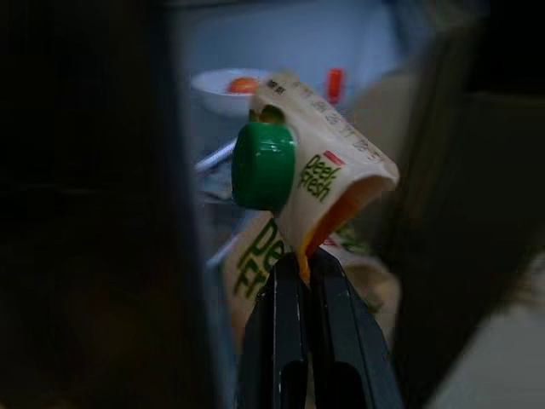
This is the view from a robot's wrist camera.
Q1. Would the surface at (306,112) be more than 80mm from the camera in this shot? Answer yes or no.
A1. Yes.

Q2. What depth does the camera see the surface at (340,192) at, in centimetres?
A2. About 8.4cm.

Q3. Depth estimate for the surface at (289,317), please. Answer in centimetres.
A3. About 7.5cm.

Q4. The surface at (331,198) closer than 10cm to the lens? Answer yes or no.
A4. Yes.

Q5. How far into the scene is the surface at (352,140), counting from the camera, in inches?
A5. About 3.9in.

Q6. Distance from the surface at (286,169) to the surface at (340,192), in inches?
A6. About 0.8in.

